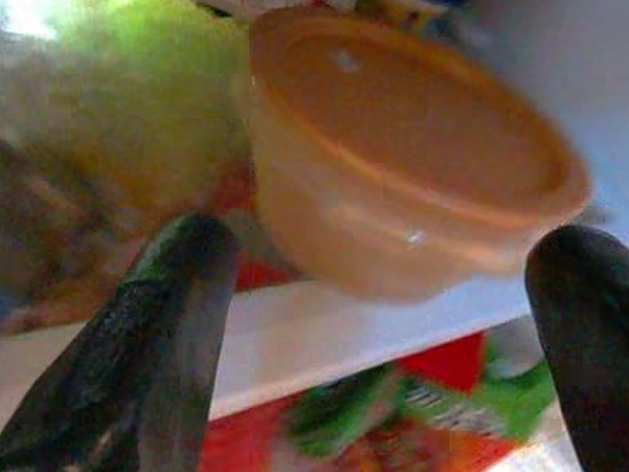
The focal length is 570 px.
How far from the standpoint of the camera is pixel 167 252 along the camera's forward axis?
8.4cm

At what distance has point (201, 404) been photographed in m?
0.080

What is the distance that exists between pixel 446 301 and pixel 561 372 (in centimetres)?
14.1

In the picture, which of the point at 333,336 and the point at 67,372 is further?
the point at 333,336

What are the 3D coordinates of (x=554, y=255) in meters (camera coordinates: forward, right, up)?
(0.093, 0.040, -0.003)

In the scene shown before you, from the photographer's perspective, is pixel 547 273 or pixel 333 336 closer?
pixel 547 273

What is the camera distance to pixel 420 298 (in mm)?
217

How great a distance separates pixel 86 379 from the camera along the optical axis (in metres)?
0.062

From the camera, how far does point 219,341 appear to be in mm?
91

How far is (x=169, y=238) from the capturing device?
0.090 meters

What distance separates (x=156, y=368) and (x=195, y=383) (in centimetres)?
1.3

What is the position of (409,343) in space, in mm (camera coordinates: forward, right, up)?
(211, 36, -40)

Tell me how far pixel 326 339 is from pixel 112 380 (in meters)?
0.138

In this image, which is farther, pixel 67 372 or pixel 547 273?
pixel 547 273

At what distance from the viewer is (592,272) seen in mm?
82

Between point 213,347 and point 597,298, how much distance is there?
0.056 m

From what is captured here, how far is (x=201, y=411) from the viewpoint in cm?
8.0
